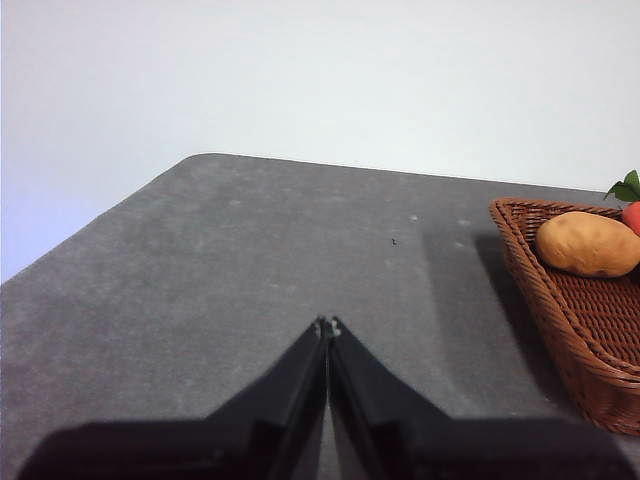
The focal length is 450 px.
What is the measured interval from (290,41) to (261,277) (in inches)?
16.52

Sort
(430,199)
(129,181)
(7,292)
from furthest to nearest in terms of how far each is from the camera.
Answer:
(129,181) → (430,199) → (7,292)

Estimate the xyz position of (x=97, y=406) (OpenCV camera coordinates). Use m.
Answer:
(-0.143, 0.103, 0.283)

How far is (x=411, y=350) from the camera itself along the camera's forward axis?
35.4 cm

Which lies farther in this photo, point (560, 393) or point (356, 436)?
point (560, 393)

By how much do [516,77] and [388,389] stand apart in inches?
27.84

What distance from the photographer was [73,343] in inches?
13.07

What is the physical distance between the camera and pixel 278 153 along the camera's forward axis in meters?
0.759

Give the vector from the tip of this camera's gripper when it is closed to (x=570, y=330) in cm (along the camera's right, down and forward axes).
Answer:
(15.2, 2.9, 15.3)

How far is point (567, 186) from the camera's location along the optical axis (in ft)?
2.449

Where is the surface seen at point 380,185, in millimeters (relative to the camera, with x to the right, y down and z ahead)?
(81, -85, 695)

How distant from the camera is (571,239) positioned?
0.437 metres

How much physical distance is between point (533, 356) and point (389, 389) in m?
0.314

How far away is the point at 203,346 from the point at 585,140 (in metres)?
0.664

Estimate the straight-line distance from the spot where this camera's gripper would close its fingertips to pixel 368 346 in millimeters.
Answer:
230

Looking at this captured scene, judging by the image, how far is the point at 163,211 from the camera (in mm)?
551

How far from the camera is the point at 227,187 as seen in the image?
64.0 cm

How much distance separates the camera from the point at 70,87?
2.423 feet

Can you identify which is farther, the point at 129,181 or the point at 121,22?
the point at 129,181

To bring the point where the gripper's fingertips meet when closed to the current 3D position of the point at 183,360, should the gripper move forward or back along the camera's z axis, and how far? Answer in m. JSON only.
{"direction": "forward", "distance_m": 0.192}

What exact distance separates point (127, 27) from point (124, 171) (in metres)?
0.232

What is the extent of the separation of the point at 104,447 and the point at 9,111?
0.906 meters

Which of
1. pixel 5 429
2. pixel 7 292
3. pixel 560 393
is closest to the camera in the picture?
pixel 5 429

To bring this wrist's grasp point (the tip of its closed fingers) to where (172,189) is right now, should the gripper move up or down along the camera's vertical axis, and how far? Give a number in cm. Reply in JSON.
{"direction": "up", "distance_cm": 9.6}

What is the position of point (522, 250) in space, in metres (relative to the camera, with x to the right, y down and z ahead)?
(0.164, 0.008, 0.385)

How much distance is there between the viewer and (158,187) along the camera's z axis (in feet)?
2.039

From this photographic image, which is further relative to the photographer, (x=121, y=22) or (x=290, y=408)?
(x=121, y=22)
